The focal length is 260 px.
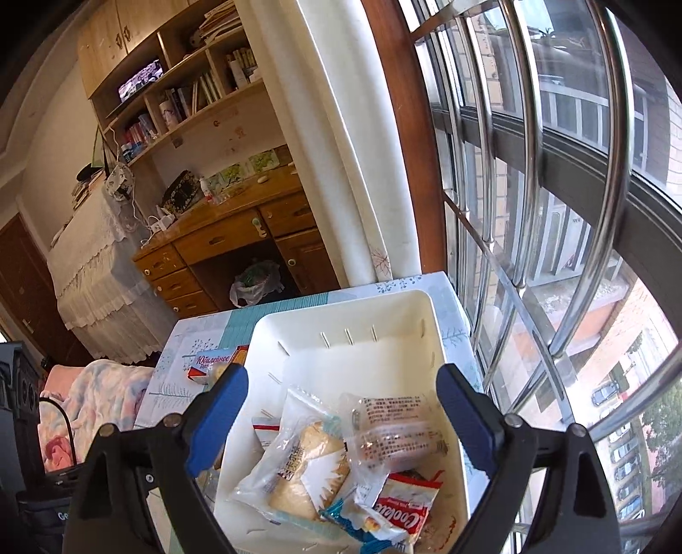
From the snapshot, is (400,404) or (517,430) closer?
(517,430)

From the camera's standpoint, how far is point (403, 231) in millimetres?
399

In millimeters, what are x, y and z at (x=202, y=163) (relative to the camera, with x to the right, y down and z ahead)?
(-828, -775, 1254)

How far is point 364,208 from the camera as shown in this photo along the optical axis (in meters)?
0.378

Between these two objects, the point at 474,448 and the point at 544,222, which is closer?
the point at 474,448

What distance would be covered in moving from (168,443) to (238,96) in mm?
1528

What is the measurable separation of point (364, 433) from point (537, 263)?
0.294 meters

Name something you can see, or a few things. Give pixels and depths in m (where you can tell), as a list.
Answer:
- clear-wrapped cake [299, 465]
- white bin [341, 313]: 0.361 m
- blue packet [362, 522]

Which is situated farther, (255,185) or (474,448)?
(255,185)

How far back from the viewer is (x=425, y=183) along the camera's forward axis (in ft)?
1.839

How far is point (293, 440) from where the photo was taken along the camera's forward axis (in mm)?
240

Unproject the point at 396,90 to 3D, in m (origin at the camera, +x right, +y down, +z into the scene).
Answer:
(0.113, -0.419, 0.409)

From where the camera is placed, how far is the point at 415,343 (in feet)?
1.213

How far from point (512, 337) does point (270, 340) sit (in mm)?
415

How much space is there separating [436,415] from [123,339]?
2022 mm

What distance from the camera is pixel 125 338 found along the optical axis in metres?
1.366

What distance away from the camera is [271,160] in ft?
4.201

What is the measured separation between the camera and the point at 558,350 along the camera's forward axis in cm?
21.4
